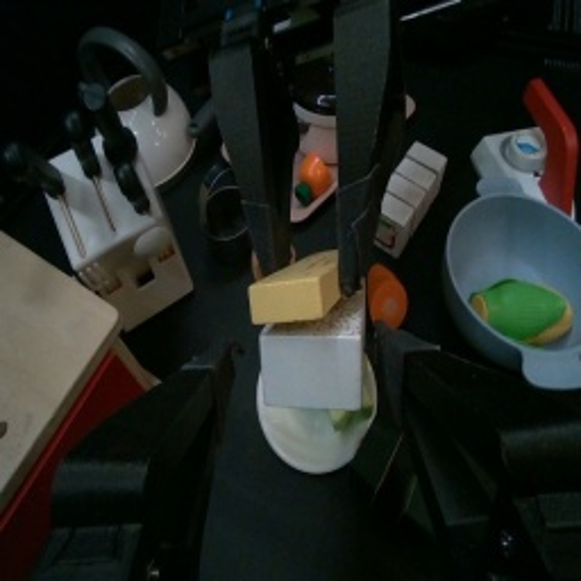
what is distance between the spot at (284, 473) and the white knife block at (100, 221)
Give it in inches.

Roughly 8.1 inches.

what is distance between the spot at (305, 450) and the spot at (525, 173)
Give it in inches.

Roughly 12.7 inches.

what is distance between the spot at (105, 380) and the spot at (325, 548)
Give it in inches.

Roughly 7.0 inches.

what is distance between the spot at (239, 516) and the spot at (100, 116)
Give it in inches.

Roughly 9.2 inches.

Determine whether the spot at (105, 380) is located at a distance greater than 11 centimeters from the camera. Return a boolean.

True

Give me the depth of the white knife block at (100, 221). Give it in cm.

Roughly 27.3 centimeters.

